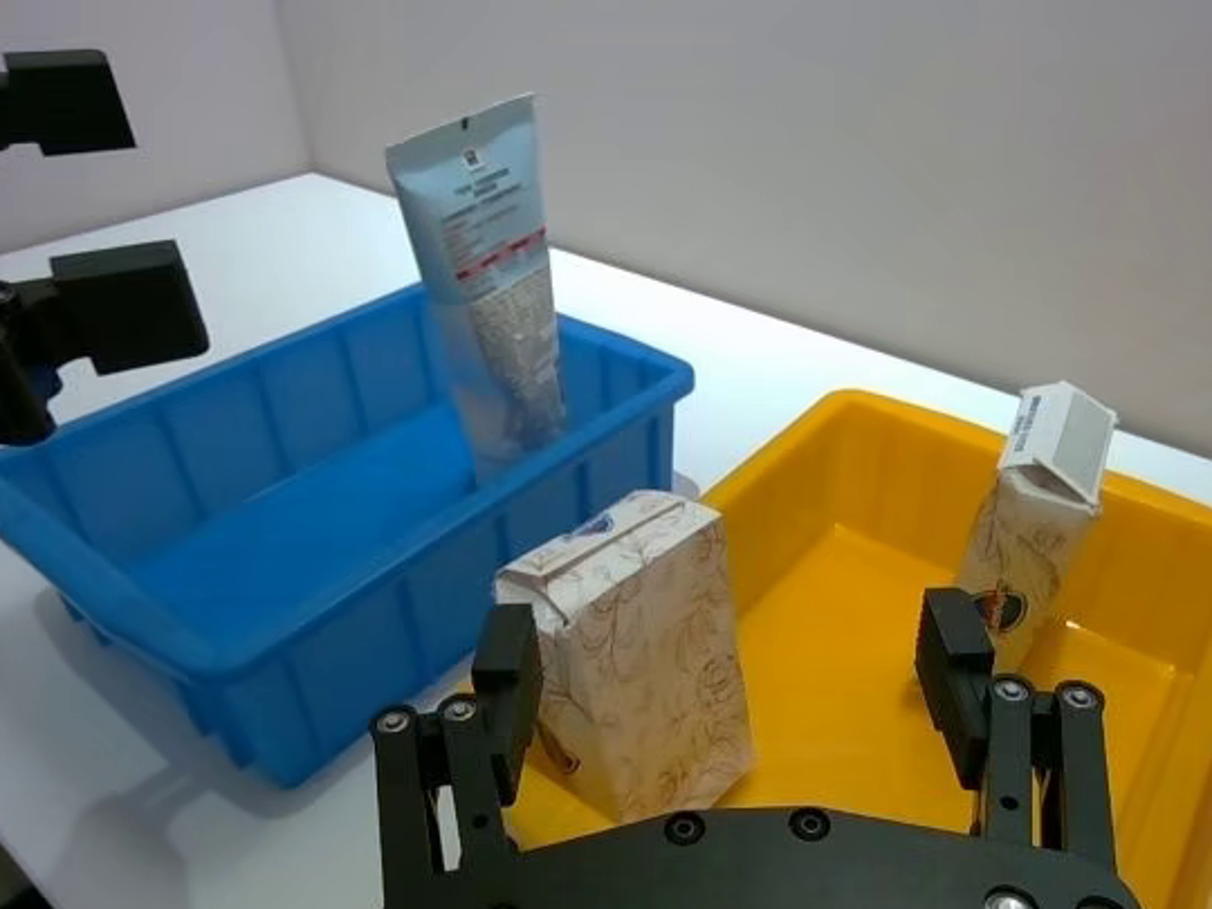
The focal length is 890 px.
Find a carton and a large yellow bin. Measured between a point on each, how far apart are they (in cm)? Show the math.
Carton: pixel (1038, 515), depth ≈ 26.2 cm
Large yellow bin: pixel (854, 510), depth ≈ 39.5 cm
Offset in the image plane ≈ 3.1 cm
Depth offset = 39.5 - 26.2 = 13.3 cm
Total distance = sqrt(offset in the image plane^2 + depth offset^2) = sqrt(3.1^2 + 13.3^2) = 13.7 cm
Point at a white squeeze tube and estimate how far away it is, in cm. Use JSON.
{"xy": [463, 178], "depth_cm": 29.5}
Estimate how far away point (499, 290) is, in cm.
33.1
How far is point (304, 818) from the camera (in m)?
0.29
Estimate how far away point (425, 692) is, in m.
0.33
